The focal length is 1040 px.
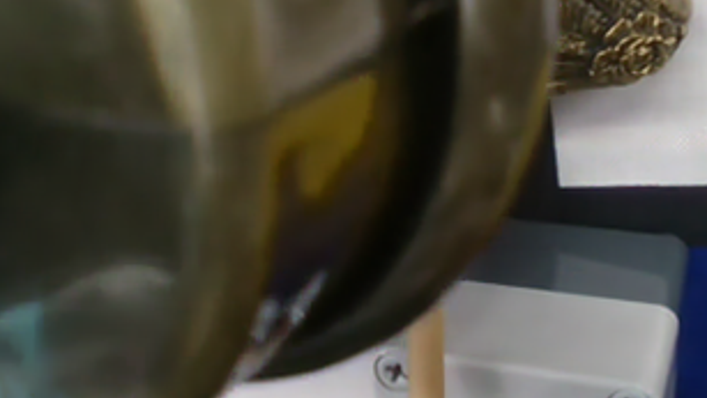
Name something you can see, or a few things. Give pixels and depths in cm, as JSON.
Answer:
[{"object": "phone", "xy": [118, 123], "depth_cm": 4.1}]

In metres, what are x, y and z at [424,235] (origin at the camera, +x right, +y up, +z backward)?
(0.004, -0.002, -0.058)

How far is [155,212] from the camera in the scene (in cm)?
4.2

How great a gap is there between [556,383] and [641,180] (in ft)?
0.271

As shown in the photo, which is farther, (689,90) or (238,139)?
(689,90)

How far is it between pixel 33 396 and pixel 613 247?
270 mm

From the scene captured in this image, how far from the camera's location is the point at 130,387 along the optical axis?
0.048 meters

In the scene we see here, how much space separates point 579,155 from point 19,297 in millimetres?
273

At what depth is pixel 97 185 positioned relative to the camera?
0.043m

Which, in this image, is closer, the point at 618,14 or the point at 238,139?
the point at 238,139

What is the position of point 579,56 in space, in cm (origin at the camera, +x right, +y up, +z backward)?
(5.5, 3.5, -24.9)

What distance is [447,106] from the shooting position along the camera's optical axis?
5.4 centimetres

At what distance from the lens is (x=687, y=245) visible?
0.308 meters

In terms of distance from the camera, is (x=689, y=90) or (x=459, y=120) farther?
(x=689, y=90)

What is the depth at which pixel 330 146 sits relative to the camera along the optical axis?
47 millimetres

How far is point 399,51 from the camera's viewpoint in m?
0.050

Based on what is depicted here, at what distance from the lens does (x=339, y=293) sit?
0.060 meters
